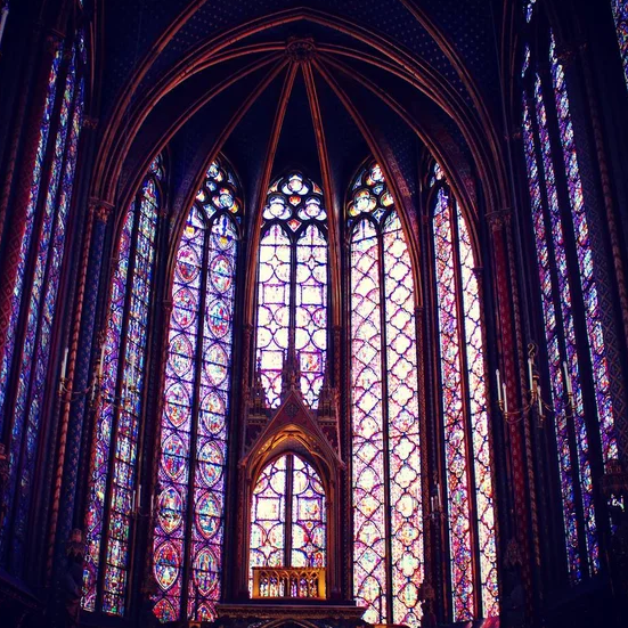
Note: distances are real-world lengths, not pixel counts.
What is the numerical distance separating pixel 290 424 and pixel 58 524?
4.88 meters

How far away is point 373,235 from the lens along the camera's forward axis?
2312cm

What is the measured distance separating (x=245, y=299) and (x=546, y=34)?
355 inches

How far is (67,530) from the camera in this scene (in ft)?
51.1

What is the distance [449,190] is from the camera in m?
21.4

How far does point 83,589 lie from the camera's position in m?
16.7

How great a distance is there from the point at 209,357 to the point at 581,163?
34.7 feet

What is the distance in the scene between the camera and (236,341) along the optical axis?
21896mm

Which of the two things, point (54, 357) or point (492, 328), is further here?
point (492, 328)

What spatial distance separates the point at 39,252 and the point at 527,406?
7.86 metres

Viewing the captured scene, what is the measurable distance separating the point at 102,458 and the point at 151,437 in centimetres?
148

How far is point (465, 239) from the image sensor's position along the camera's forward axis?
20.5 metres

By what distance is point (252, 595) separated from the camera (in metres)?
17.4

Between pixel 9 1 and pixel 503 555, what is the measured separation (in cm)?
1156

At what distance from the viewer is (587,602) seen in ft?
42.4

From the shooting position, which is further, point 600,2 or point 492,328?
point 492,328

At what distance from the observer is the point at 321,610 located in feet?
51.7

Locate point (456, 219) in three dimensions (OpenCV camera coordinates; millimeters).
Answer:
(3030, -2012, 20971)

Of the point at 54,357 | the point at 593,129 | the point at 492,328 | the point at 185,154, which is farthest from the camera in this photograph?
the point at 185,154

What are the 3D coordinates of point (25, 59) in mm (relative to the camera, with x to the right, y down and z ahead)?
(-4029, -3551, 13725)

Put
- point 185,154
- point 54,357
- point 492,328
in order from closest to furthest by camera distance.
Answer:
point 54,357, point 492,328, point 185,154

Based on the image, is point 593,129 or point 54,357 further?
point 54,357

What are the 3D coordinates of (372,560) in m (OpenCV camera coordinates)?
(1.16, 4.92, 19.70)
